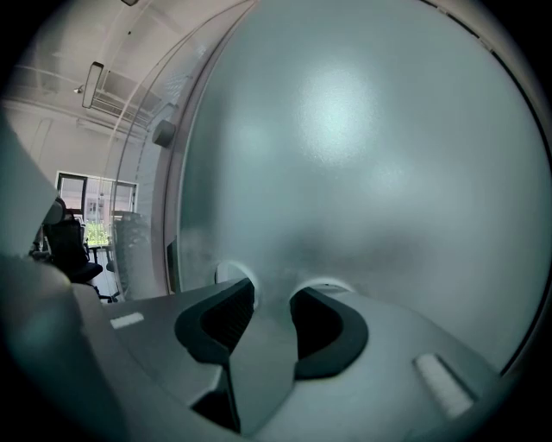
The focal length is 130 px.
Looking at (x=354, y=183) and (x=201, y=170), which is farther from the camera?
(x=201, y=170)

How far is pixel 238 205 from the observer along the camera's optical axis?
10.7 cm

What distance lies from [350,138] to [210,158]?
124mm

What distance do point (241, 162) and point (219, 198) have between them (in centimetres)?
3.8

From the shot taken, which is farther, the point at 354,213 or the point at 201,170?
the point at 201,170

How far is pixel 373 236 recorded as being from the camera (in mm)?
78

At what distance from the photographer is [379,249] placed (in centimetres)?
7.6

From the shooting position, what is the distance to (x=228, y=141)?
0.361 ft

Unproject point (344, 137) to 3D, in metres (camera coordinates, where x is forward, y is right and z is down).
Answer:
(0.083, 0.053, -0.060)

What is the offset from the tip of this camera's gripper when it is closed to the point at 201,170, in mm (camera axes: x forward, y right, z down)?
(9, -67, -99)

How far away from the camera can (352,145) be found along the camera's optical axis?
0.081 meters

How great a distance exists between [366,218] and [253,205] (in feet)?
0.282

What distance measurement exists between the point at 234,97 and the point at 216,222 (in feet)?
0.448

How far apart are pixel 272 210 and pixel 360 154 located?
80mm

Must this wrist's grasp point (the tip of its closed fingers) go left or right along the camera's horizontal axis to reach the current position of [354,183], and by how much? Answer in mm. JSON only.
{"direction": "right", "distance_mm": 63}

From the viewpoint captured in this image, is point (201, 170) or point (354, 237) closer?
point (354, 237)

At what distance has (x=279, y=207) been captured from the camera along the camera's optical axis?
9.9 centimetres

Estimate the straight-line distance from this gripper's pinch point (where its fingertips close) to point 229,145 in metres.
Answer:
0.125

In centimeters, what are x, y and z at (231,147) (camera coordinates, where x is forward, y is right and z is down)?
(10.9, -4.1, -6.4)

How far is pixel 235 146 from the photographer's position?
108 millimetres

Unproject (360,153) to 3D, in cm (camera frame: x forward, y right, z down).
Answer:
(8.0, 6.3, -4.6)

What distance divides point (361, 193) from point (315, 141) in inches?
2.10

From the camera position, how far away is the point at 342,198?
8.5 centimetres

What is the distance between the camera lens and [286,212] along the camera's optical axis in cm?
9.8
